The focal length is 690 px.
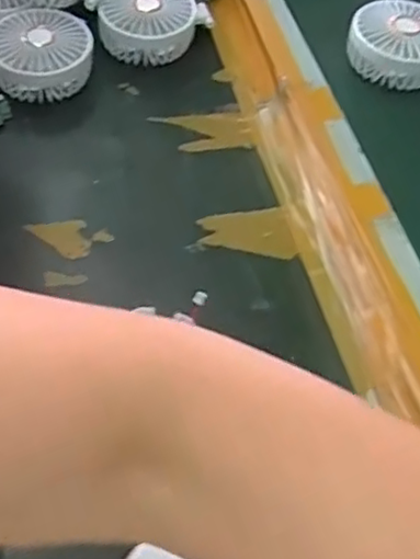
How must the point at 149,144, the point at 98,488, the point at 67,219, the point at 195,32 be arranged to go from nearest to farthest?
the point at 98,488, the point at 67,219, the point at 149,144, the point at 195,32

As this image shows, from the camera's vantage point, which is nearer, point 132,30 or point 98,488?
point 98,488

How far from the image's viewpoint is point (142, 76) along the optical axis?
2.024 feet

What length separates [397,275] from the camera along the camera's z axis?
498mm

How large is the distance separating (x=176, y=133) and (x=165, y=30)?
9.9 centimetres

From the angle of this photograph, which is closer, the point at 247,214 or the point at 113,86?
the point at 247,214

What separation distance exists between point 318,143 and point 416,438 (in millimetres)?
380

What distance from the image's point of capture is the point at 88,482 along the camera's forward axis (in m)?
0.22

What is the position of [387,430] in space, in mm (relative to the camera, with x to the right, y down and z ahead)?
(55, 46, 231)

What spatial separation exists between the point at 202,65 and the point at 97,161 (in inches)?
6.33

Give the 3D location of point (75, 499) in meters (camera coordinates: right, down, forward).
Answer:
(-0.043, 0.067, 0.222)

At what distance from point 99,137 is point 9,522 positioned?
39.8 cm

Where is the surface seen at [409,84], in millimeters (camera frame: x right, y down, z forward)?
(177, -176, 618)

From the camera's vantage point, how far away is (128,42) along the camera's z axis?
23.26 inches

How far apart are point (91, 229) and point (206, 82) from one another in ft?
0.66

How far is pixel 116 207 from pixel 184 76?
0.17 meters

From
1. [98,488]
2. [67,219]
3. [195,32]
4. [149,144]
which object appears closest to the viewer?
[98,488]

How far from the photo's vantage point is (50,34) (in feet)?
1.84

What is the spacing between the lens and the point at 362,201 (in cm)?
53.1

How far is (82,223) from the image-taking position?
51.3cm

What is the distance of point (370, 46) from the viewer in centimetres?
61.0

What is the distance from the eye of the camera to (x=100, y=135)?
0.56 m

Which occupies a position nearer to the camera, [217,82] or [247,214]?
[247,214]
